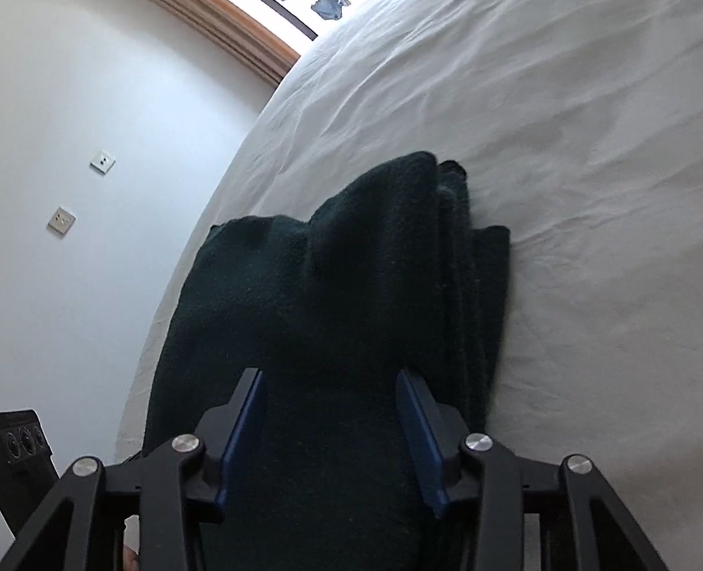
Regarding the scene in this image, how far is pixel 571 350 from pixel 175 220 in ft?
5.34

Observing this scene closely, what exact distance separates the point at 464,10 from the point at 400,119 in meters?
0.28

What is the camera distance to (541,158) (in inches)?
7.08

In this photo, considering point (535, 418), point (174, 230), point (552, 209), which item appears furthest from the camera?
point (174, 230)

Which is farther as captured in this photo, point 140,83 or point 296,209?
point 140,83

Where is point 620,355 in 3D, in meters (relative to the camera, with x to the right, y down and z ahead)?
(0.103, 0.026, 0.106)

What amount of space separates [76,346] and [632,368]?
4.632ft

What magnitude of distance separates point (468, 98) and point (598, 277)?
8.21 inches

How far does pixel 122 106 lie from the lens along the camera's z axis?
1.36 meters

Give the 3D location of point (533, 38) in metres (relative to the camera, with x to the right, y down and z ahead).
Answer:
(0.178, -0.235, 0.249)

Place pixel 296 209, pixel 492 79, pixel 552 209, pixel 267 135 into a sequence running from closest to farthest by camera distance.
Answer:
1. pixel 552 209
2. pixel 492 79
3. pixel 296 209
4. pixel 267 135

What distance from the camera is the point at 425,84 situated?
0.34 meters

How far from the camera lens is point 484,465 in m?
0.07

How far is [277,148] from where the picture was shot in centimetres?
57.6

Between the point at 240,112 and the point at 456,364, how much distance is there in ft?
7.55

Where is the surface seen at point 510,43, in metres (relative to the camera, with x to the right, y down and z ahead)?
(0.163, -0.240, 0.270)

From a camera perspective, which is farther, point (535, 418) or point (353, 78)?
point (353, 78)

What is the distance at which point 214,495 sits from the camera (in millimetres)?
65

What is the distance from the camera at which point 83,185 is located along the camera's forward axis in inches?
44.90

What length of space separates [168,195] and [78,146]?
20.19 inches

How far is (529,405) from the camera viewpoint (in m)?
0.12

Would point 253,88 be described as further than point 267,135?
Yes

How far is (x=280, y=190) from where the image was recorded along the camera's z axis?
44.5cm
